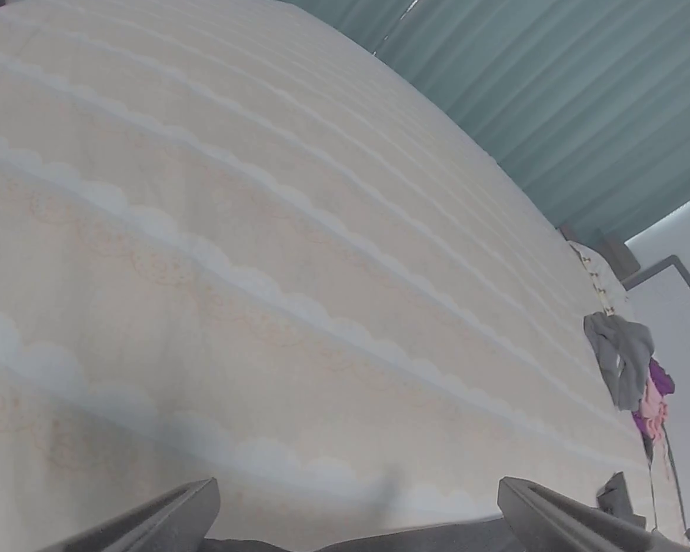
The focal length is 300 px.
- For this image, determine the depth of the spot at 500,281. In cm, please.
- 34.7 cm
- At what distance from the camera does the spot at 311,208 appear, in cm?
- 20.9 cm
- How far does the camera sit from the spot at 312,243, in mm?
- 190 mm
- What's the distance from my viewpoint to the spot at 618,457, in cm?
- 32.3 cm
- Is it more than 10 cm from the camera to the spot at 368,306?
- Yes
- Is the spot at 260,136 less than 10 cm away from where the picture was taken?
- No
